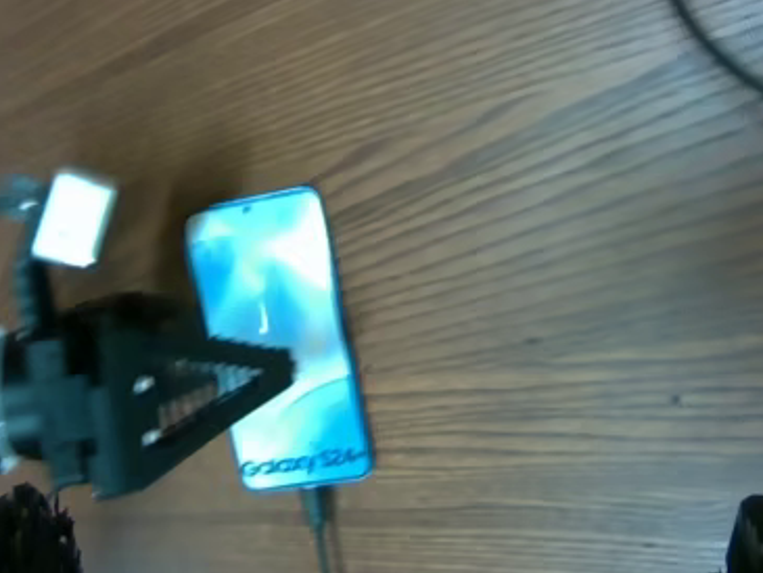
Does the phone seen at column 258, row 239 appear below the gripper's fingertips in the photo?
No
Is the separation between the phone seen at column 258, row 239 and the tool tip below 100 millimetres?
No
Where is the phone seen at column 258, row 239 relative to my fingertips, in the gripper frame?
Left: 80 millimetres, then down: 61 millimetres, then forward: 269 millimetres
